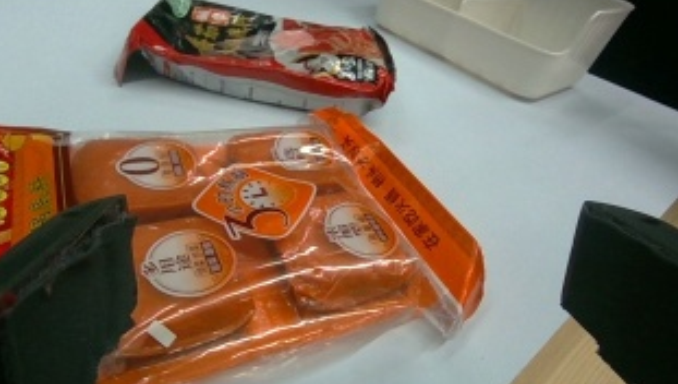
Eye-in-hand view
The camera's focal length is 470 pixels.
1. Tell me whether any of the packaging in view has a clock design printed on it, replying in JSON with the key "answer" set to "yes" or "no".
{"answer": "yes"}
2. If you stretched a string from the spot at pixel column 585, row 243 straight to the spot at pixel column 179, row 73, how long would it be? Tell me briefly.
approx 30.3cm
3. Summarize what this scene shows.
A clear and orange package holding several orange packs lies on a pale tabletop, with a shiny red-and-black packet behind it. Part of a pale container is visible at the top right. Two dark gripper fingers reach in from the left and right edges.
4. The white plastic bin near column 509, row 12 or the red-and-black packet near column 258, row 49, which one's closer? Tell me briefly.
Closer: the red-and-black packet
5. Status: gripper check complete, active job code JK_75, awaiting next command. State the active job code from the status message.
JK_75
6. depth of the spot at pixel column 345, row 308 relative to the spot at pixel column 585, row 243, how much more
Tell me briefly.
The gap is 10.5cm.
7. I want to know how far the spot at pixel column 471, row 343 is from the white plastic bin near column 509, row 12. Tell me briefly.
44.9cm or so.
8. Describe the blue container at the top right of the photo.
The container at the top right is actually white or cream, not blue, and only part of it is in view.
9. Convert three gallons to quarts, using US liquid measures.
12 quarts
